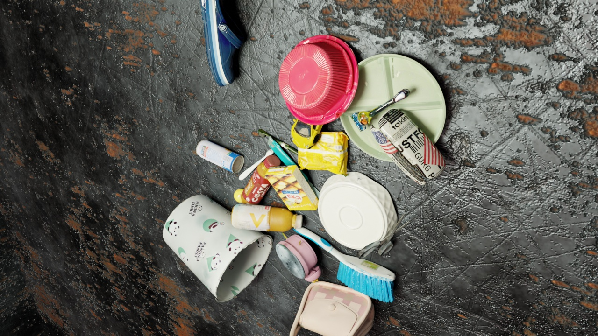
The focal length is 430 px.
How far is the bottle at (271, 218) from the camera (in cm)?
115.7
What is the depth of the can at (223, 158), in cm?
120.5
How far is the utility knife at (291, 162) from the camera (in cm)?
109.6
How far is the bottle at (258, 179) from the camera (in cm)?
115.4
